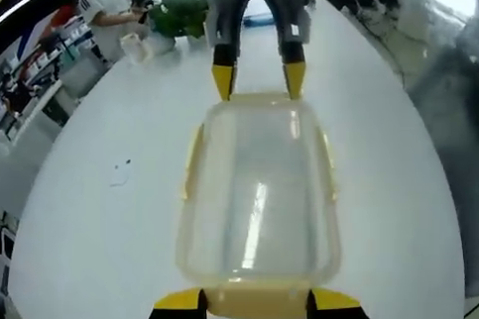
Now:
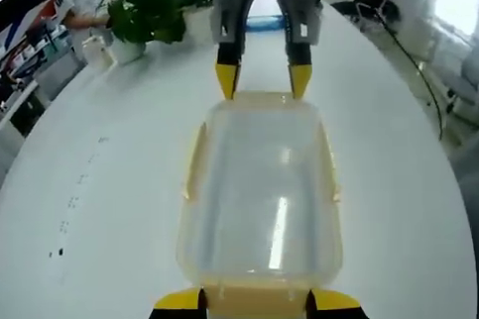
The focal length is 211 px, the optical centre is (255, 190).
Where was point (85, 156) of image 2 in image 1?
[144, 109]
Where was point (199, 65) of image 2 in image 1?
hidden
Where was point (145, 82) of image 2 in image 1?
[183, 64]
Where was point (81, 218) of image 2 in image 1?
[147, 139]
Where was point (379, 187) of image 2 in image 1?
[344, 102]
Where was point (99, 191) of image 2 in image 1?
[162, 122]
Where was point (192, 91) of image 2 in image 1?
hidden
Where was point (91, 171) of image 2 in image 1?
[152, 115]
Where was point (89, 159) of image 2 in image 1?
[149, 109]
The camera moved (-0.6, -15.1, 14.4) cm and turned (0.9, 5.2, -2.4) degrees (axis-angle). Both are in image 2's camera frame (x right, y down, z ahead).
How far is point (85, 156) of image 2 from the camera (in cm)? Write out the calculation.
Match in image 1: (144, 109)
Lens distortion: too large to triangulate
Depth by eye ≈ 28.4 cm
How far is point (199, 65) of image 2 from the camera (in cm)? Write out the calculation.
Match in image 1: hidden, so can't triangulate
Depth by eye ≈ 39.0 cm
